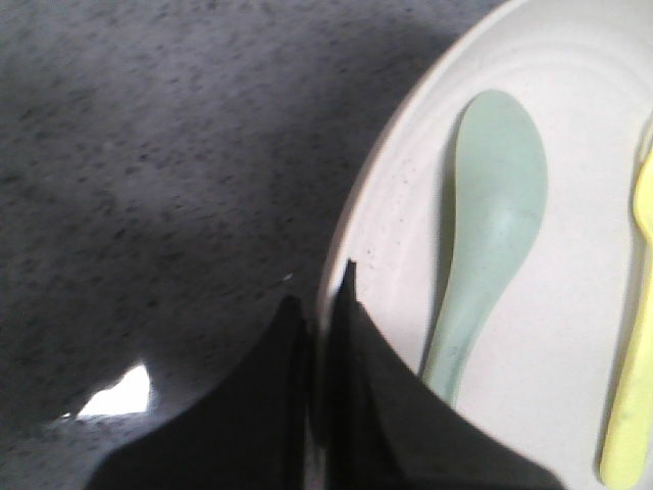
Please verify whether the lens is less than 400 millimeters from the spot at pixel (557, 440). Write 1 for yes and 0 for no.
1
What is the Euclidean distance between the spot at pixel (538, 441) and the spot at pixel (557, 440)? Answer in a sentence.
I get 12 millimeters.
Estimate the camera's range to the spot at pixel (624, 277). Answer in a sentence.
That's 218 millimeters.
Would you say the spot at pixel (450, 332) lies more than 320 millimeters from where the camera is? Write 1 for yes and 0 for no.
0
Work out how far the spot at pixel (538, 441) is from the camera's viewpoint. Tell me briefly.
Roughly 202 millimeters.
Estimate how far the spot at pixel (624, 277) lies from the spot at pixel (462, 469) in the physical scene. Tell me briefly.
~192 millimeters
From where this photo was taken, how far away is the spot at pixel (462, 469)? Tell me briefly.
Roughly 62 millimeters from the viewpoint.
